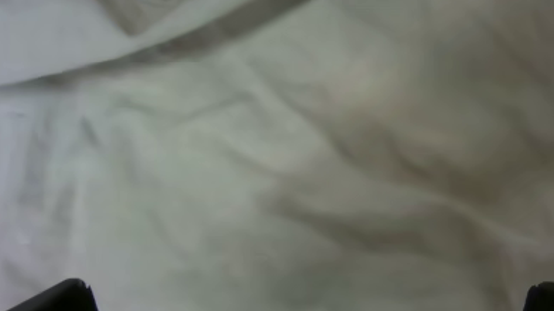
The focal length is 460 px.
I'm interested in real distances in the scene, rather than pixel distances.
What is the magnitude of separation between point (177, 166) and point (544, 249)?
0.16 metres

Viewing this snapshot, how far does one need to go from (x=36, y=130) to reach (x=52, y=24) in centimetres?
6.2

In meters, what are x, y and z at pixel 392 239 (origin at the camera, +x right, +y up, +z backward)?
(0.048, -0.035, -0.189)

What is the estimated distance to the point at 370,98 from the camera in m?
0.18

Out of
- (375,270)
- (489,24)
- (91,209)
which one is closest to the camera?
(489,24)

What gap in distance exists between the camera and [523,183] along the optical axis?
0.544 feet

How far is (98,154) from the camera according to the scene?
24.7 cm

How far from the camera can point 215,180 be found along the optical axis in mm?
220

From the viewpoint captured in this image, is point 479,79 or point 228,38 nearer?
point 479,79

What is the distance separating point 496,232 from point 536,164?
30 millimetres

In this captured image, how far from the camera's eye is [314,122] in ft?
0.64

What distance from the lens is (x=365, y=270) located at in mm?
196

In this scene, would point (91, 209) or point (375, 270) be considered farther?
point (91, 209)

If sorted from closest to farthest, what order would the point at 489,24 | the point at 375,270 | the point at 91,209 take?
the point at 489,24
the point at 375,270
the point at 91,209

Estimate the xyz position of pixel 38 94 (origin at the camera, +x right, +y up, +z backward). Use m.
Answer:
(-0.130, 0.034, -0.258)

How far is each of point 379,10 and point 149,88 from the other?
117mm

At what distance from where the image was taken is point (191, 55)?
0.22 metres

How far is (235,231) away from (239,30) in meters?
0.09

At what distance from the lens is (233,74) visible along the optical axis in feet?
0.68

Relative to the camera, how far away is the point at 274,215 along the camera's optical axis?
210mm

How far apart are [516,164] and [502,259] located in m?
0.04

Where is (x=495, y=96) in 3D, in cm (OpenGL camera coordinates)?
(8.2, 2.2, -16.5)

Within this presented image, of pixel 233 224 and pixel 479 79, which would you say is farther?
pixel 233 224
